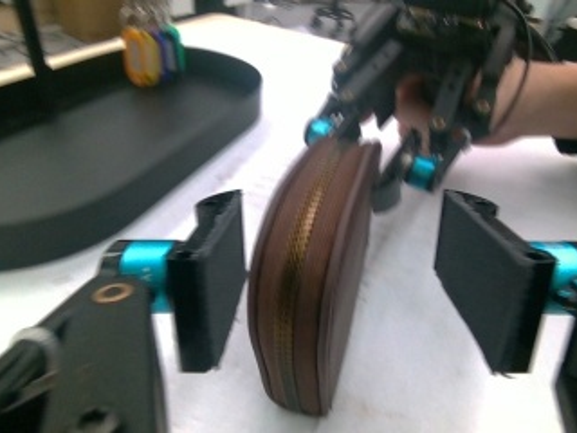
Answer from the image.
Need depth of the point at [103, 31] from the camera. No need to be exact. Around 230 centimetres.
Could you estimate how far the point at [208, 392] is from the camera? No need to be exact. Maybe 16 centimetres.
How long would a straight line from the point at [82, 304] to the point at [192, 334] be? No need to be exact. I'd say 2 centimetres.
